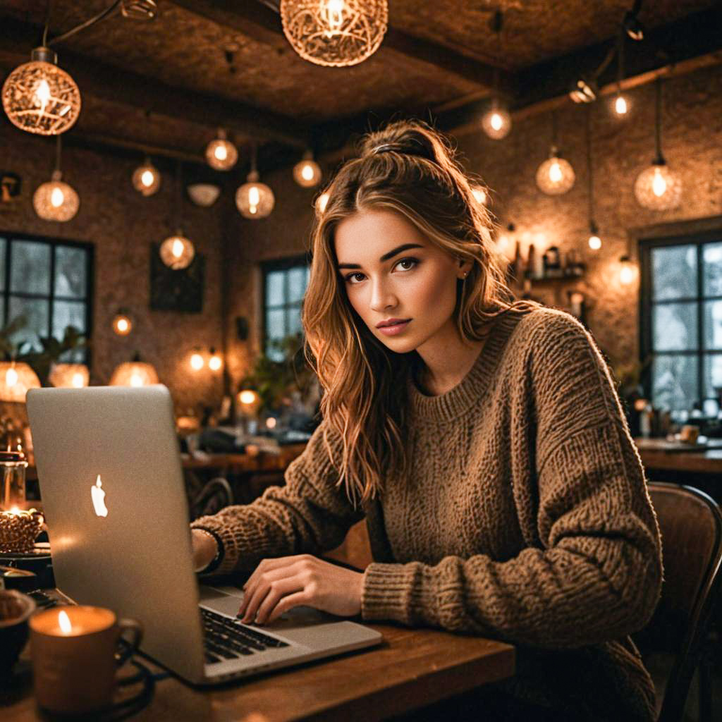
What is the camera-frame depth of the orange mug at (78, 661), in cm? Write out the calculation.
Opposite edges: (29, 641), (140, 641)
True size across the line of sight ~ 10.5 cm
Size in the image = 140 - 29 = 111 px
Focal length ~ 780 px
Distance from the camera = focal length * true size / size in the image = 780 * 10.5 / 111 = 73.8 cm
